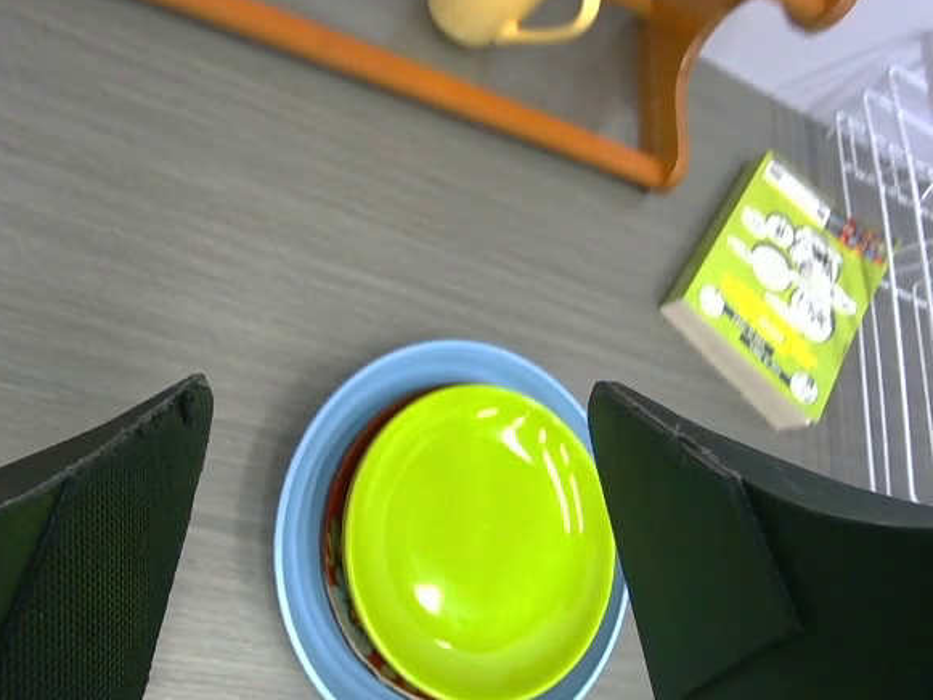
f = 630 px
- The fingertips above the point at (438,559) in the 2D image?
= yes
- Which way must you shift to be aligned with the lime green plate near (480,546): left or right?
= right
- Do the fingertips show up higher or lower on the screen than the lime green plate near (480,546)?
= higher
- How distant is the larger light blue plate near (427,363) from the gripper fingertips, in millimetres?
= 196
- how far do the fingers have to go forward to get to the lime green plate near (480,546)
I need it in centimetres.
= 3.4
